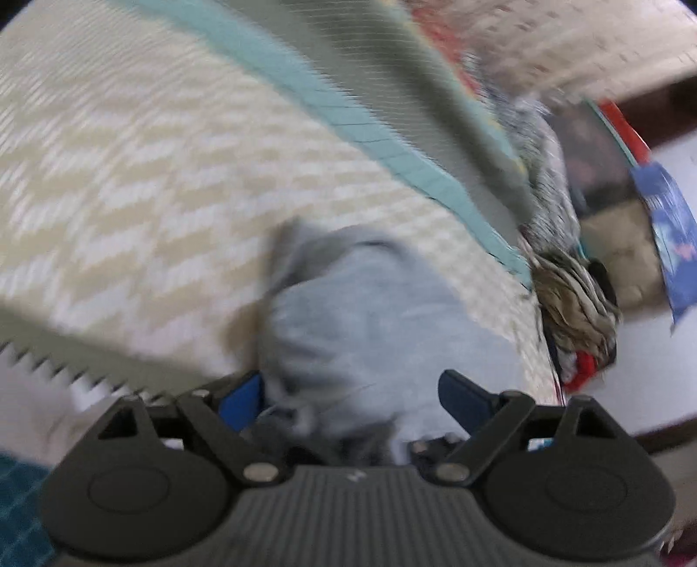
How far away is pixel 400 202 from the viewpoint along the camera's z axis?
352 millimetres

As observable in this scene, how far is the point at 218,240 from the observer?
0.575 feet

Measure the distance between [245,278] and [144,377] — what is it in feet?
0.27

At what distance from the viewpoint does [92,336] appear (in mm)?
108

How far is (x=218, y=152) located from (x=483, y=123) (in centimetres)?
56.6

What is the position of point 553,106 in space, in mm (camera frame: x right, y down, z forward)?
(863, -854, 1048)

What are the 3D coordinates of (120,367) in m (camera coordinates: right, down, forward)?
(-0.106, 0.030, 0.115)

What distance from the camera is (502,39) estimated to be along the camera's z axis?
2.804 ft

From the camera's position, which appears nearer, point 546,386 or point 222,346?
point 222,346

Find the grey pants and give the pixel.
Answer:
[361, 322]

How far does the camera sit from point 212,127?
192mm

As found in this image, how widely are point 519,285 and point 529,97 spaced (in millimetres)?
1008

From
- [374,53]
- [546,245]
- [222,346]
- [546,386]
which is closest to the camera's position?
[222,346]

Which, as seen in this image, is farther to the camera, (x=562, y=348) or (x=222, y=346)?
(x=562, y=348)

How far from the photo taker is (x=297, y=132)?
26.1cm

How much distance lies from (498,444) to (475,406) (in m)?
0.04

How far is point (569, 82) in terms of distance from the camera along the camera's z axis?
3.063 ft

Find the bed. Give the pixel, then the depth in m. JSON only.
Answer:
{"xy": [144, 183], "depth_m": 0.145}

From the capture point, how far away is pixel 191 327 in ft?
0.49
